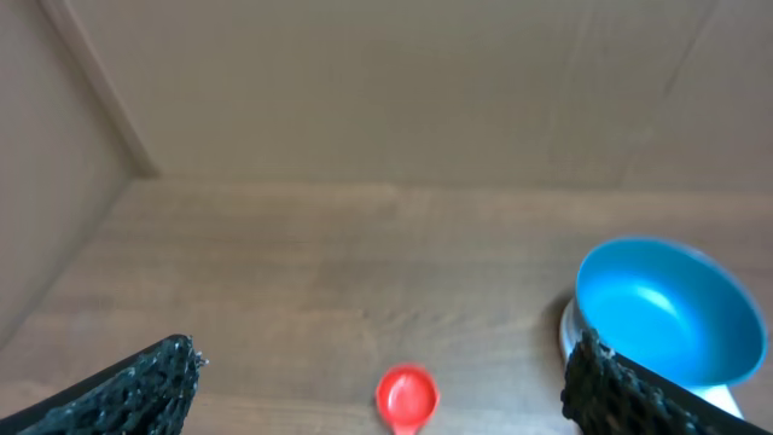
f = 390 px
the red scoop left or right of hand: right
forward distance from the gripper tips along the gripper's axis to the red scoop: 23.8 centimeters
